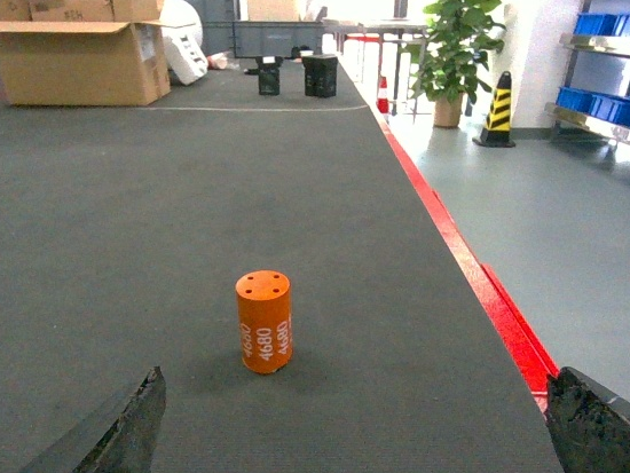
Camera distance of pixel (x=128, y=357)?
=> 416 mm.
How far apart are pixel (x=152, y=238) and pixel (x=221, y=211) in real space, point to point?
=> 130 mm.
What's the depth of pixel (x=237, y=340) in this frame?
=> 439 mm.
